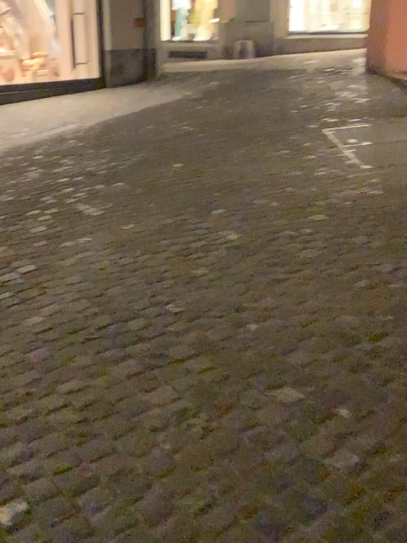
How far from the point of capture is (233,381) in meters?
2.42

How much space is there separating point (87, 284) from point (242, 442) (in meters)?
1.45

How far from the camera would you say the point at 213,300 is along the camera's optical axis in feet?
9.92

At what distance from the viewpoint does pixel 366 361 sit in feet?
8.03

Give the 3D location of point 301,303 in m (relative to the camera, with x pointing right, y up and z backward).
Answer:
(0.41, -0.13, -2.91)

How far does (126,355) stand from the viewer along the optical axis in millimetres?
2642

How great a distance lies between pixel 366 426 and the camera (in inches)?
83.4

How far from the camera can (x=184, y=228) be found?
3.92m

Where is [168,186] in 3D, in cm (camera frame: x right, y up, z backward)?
(-24, 59, -475)

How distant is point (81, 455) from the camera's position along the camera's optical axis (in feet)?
6.90

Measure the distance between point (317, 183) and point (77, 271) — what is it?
72.2 inches

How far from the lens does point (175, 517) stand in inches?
72.5

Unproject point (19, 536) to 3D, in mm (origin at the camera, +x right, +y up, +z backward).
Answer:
(-475, -681, -1819)

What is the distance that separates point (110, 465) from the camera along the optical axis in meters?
2.05
